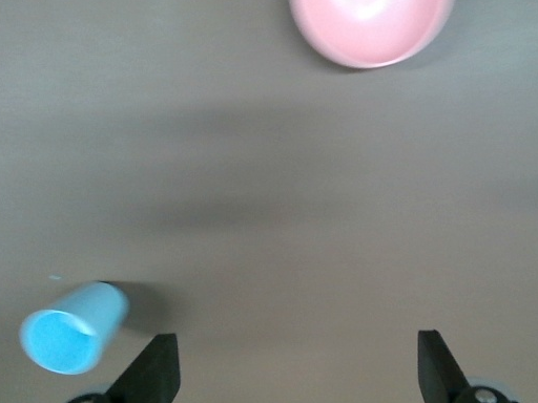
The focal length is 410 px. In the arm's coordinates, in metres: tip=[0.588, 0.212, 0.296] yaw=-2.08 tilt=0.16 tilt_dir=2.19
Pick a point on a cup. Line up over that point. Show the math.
Cup: at (70, 329)
Spot straight below the gripper: (332, 175)
Gap right in the image ~ -0.284 m
Gap up in the image ~ -0.158 m
Image right, in the arm's axes = (cos(yaw), sin(yaw)) = (cos(-2.08), sin(-2.08)) = (-0.487, -0.873)
Image up, in the arm's axes = (-sin(yaw), cos(yaw)) = (0.873, -0.487)
Move = gap right * image right + gap up * image up = -0.284 * (-0.487, -0.873) + (-0.158) * (0.873, -0.487) = (0.000, 0.325) m
New position = tip + move = (0.588, 0.212) + (0.000, 0.325) = (0.588, 0.537) m
Length of the move = sqrt(0.000**2 + 0.325**2) = 0.325 m
Lined up already (within 0.02 m)? 0.325 >= 0.02, so no
